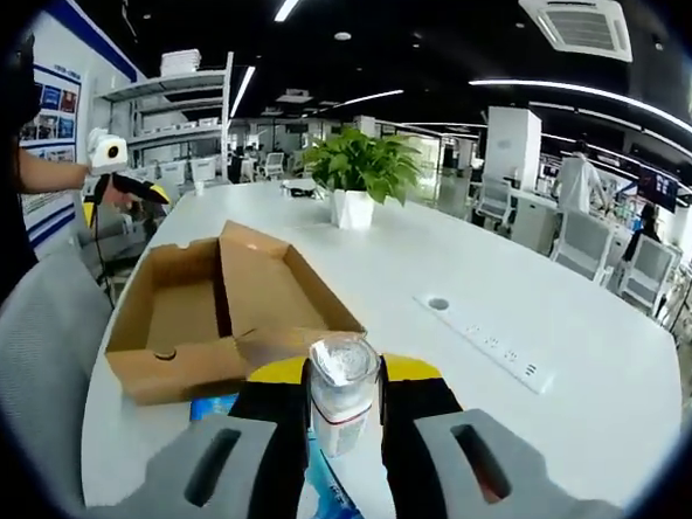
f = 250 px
In camera coordinates, the socket strip at (490,341) has a depth of 33.2 cm.
The distance of the blue pack at (213,408) from the spot at (414,75) is about 512.9 cm.
Relative to the camera, the spot at (414,75) is deeper than the blue pack at (213,408) by 337.6 cm.
The depth of the potted plant at (362,172) exceeds that of the box at (221,306) by 29.6 cm.
Measured from the camera, the farther of the spot at (241,229) and the spot at (502,123) is the spot at (502,123).
In this image, the depth of the spot at (468,154) is roughly 532.8 cm.
Measured from the camera, the closer of the spot at (451,351) and the spot at (416,174) is the spot at (451,351).
